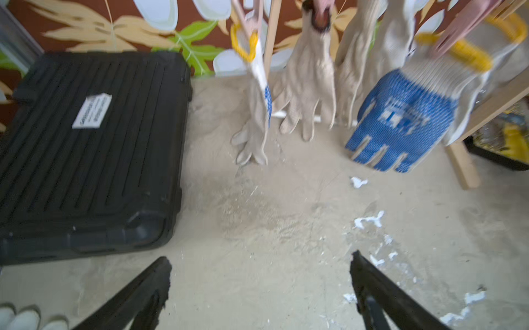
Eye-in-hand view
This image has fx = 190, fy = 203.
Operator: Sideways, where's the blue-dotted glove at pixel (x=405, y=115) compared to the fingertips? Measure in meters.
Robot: Right: 0.203 m.
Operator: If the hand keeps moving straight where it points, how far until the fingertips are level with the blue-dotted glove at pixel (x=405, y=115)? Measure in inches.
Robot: 7.9 in.
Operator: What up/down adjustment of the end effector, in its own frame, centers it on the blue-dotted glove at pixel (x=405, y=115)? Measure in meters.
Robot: Up: 0.026 m.
